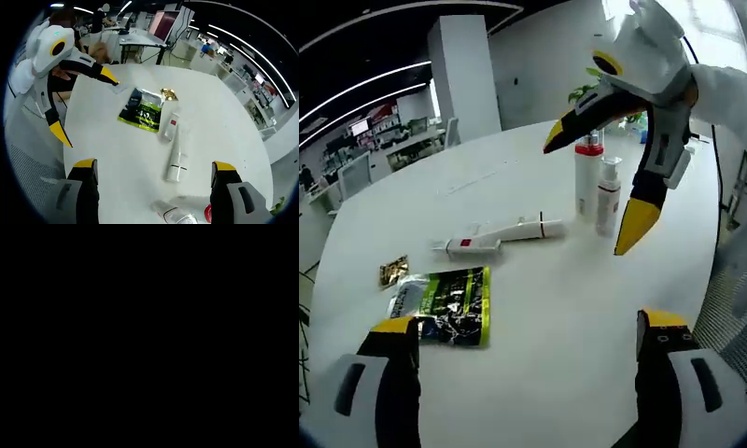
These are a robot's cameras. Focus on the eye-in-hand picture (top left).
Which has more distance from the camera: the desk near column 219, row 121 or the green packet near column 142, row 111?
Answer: The desk
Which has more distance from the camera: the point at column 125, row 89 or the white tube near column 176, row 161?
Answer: The point at column 125, row 89
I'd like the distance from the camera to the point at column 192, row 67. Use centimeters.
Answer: Roughly 254.5 cm
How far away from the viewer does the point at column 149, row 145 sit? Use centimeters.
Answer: Roughly 24.3 cm
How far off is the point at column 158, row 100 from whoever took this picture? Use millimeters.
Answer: Roughly 346 mm
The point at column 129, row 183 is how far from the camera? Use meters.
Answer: Roughly 0.174 m
